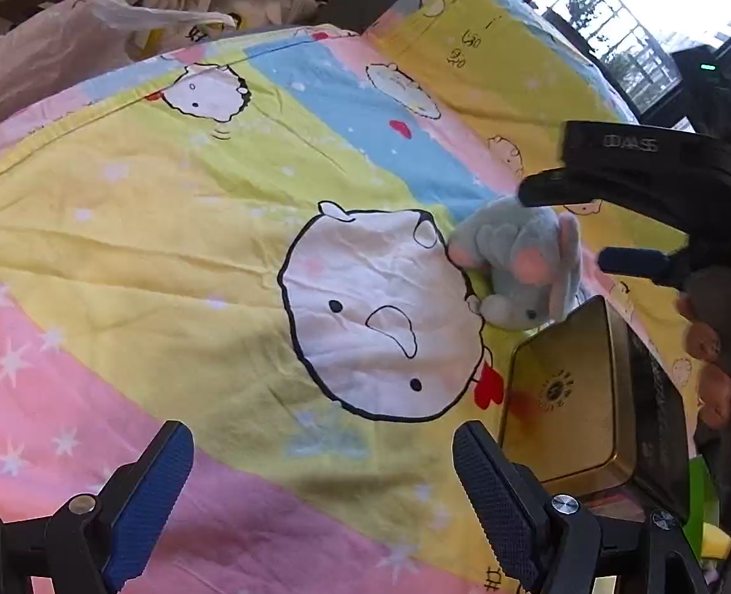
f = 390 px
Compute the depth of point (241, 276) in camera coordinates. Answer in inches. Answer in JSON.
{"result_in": 7.0}
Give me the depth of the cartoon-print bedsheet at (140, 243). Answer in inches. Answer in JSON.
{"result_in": 6.0}
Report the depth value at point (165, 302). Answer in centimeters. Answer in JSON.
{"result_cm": 14.9}
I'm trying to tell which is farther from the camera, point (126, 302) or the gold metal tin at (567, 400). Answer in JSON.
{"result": "gold metal tin at (567, 400)"}
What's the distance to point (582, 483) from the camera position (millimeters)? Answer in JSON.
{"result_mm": 160}
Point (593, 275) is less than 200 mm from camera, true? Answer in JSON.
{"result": false}
